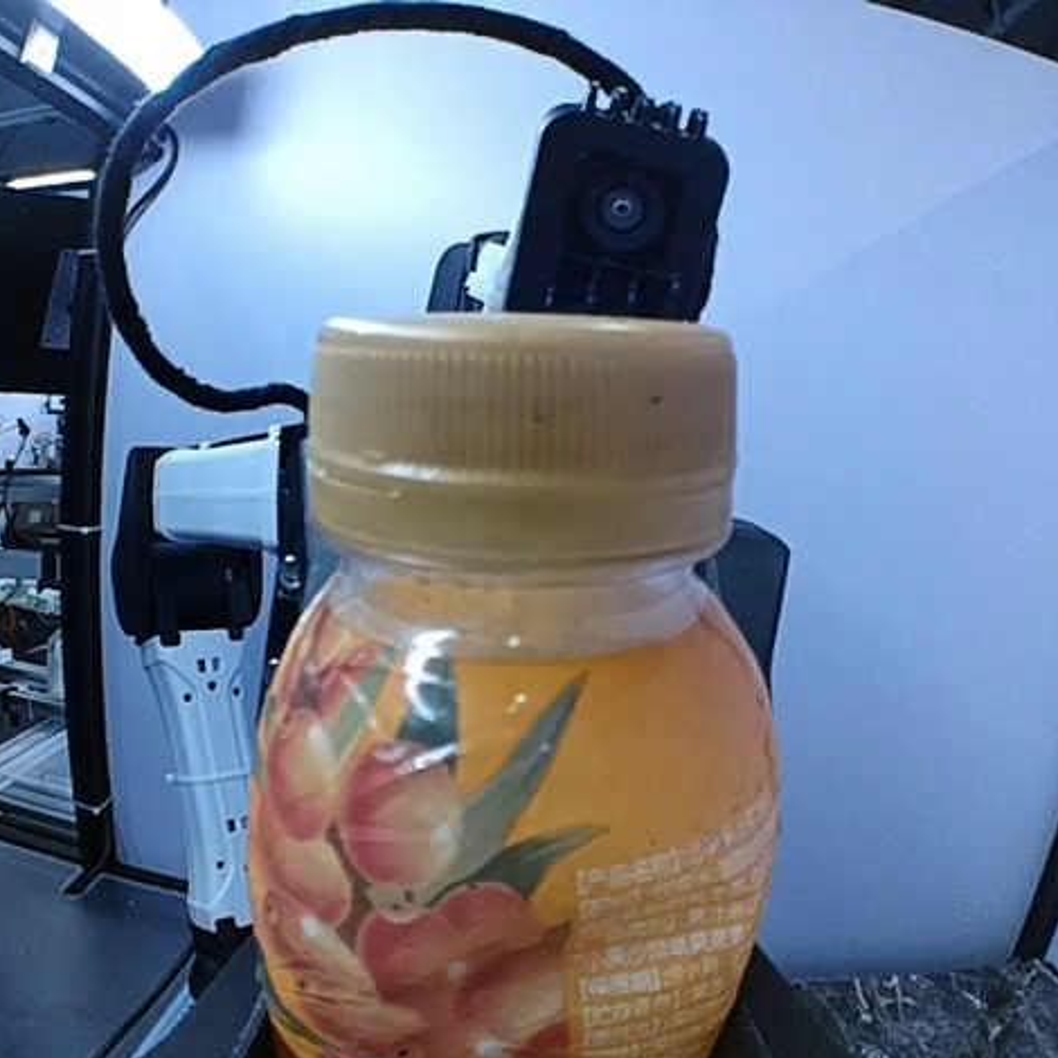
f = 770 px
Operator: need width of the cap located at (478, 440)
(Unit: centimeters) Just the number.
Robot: 2.0
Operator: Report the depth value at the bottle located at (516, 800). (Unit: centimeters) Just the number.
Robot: 5.9
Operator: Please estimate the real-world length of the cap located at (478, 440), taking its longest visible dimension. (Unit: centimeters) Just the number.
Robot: 3.8
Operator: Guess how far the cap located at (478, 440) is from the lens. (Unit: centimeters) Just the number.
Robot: 5.9
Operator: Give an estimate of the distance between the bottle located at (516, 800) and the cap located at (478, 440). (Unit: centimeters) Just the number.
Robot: 2.8
